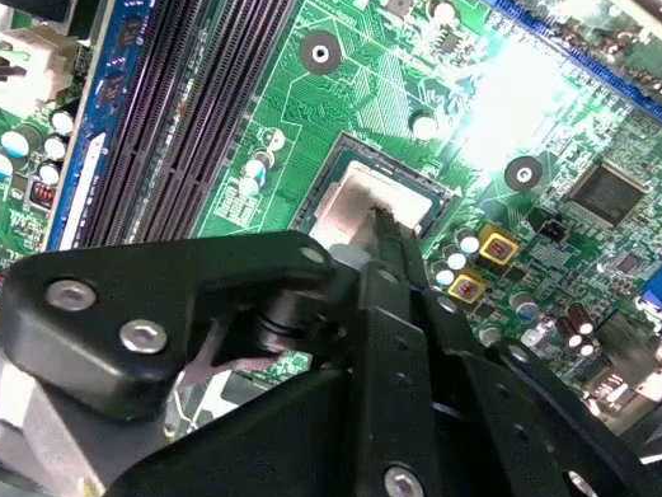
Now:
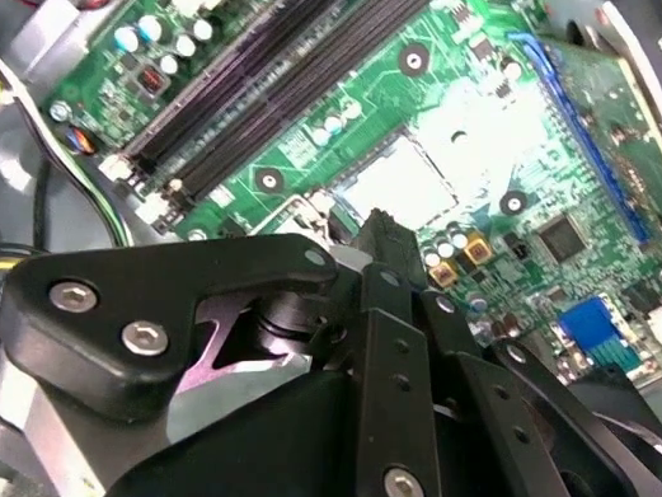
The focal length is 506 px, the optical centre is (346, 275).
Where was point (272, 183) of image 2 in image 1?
hidden
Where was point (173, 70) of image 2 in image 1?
[55, 178]
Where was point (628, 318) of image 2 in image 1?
out of view
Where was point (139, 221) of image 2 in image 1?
hidden
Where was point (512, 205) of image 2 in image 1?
[522, 176]
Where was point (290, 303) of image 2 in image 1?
moved
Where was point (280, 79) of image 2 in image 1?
[176, 138]
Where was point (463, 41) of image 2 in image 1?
[369, 3]
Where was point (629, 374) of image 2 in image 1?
out of view
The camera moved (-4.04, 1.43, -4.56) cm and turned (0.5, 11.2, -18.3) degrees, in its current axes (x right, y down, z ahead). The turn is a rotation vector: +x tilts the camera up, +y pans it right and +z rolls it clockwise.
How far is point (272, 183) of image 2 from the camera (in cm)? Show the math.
Match in image 1: hidden, so can't triangulate
Depth ≈ 21.4 cm
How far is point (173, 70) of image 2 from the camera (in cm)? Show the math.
Match in image 1: (55, 178)
Lens distortion: small
With the camera's turn undone = (55, 178) rotated by (-0.5, -11.2, 18.3) degrees = (-38, 54)
Shift in x = -38 - 173 = -211 px
Pixels from centre = -38 - 346 = -384 px
Depth = (focal length · move right - pixels from centre · move ahead) / shift = (506 · (-4.04) - (-384) · (-4.56)) / (-211) = (-2044.24 - 1751.04) / (-211) = -3795.28 / (-211) = 18.0 cm
